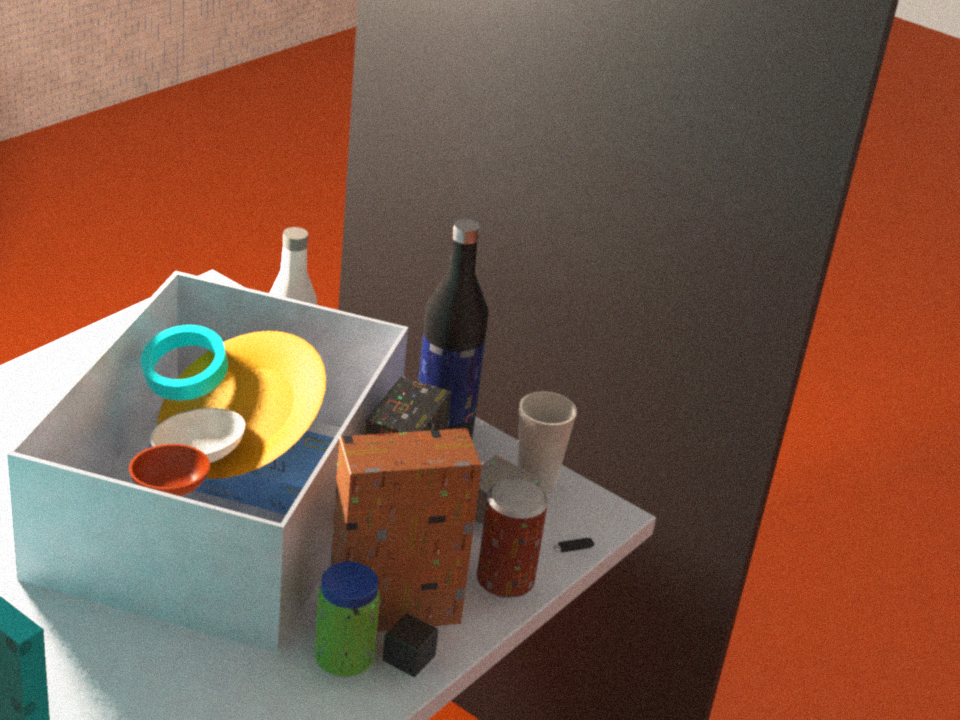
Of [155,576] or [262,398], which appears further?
[262,398]

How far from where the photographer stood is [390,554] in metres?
1.596

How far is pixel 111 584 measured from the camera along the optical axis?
5.342ft

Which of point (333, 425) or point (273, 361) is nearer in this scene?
point (273, 361)

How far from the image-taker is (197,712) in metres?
1.535

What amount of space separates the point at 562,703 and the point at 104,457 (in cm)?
106.0

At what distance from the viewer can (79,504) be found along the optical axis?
1.580 meters

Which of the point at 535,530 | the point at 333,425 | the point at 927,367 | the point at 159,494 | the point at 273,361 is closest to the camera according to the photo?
the point at 159,494

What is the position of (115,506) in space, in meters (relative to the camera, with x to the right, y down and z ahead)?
(-0.369, 0.148, 1.568)

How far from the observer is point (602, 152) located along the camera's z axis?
2.082 metres

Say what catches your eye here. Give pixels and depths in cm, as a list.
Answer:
- jar (347, 619): 154.4 cm

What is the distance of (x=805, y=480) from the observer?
3.427 m

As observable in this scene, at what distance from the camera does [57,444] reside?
1674 mm

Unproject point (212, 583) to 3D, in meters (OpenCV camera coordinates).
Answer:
(-0.274, 0.229, 1.587)

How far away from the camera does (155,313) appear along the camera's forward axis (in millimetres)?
1856

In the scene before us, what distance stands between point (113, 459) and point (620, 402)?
753 millimetres

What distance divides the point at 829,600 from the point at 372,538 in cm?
174.9

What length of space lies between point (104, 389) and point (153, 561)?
0.258m
